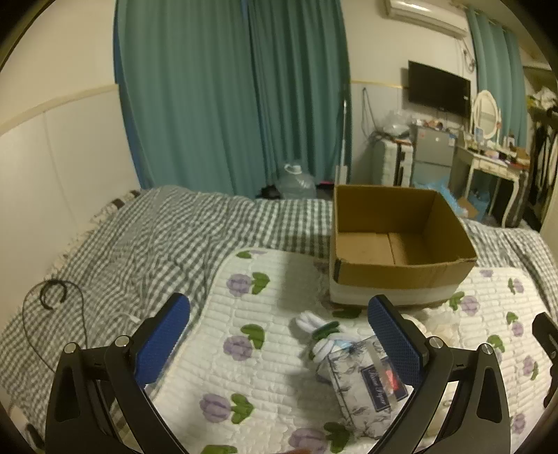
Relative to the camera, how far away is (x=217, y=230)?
49.5 centimetres

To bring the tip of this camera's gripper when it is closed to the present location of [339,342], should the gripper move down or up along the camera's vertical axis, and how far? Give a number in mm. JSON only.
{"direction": "down", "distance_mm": 106}

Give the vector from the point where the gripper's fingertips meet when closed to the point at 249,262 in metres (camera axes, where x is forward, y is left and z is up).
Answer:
(0.261, 0.050, -0.017)

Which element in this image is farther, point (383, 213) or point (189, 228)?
point (189, 228)

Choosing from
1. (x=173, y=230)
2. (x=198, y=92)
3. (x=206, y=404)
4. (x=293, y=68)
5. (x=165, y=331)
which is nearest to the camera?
(x=165, y=331)

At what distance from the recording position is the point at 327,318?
0.30m

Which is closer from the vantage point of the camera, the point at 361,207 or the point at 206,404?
the point at 206,404

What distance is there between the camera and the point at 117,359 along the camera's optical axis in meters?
0.05

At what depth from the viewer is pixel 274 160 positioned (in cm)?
220.1

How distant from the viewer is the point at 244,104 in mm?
1622

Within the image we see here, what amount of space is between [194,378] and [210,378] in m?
0.03

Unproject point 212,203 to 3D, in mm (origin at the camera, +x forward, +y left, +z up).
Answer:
(612, 190, 92)

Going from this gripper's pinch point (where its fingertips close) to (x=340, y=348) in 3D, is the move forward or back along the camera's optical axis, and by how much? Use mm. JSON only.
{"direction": "forward", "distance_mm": 107}

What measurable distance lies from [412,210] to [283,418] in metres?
0.41

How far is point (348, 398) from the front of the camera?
0.520 ft

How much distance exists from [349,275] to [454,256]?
0.666 feet

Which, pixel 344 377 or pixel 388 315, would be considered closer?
pixel 388 315

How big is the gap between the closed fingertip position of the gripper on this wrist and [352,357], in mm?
134

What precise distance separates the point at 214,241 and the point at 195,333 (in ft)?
0.71

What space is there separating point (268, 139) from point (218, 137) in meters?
0.82

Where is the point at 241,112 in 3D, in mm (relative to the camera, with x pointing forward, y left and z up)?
(1585, 297, 1026)

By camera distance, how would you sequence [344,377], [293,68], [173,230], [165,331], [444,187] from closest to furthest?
[165,331] → [344,377] → [173,230] → [444,187] → [293,68]

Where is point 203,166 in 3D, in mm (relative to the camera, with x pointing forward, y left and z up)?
(1254, 462, 426)

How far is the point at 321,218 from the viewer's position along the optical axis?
49.5 cm

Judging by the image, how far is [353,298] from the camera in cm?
27.5

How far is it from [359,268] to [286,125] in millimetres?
2087

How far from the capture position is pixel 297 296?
334 mm
